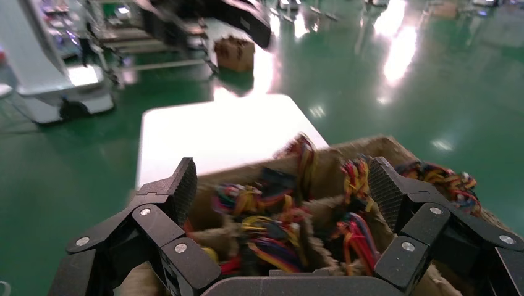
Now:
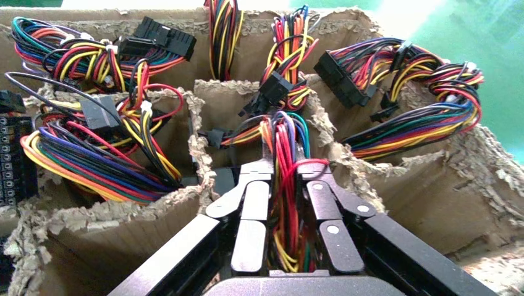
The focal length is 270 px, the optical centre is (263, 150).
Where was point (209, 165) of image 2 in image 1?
[329, 256]
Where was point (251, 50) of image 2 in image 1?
[320, 172]
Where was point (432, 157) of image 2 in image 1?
hidden
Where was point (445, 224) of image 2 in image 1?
hidden
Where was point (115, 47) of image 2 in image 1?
[260, 191]
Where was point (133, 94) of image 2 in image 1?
[287, 221]
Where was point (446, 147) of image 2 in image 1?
hidden
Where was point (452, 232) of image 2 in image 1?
hidden
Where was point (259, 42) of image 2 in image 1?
[325, 167]
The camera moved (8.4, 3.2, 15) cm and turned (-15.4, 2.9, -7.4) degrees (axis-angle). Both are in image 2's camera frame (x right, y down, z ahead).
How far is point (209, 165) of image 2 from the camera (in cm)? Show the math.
In image 1: (329, 256)
Lens distortion: small
With the camera's turn undone = (329, 256) rotated by (15.4, -2.9, 7.4) degrees = (302, 184)
Shift in x = 302 - 209 = 93 px
Pixels from centre = 302 - 263 = 39 px
Depth = (focal length × move right - pixels from centre × move ahead) / shift = (270 × 8.4 - 39 × 15) / 93 = (2268 - 585) / 93 = 1683 / 93 = 18.1 cm
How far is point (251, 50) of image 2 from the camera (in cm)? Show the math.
In image 1: (320, 172)
Lens distortion: small
With the camera's turn undone = (320, 172) rotated by (15.4, -2.9, 7.4) degrees = (308, 105)
Shift in x = 308 - 251 = 57 px
Pixels from centre = 308 - 263 = 45 px
Depth = (focal length × move right - pixels from centre × move ahead) / shift = (270 × 8.4 - 45 × 15) / 57 = (2268 - 675) / 57 = 1593 / 57 = 27.9 cm
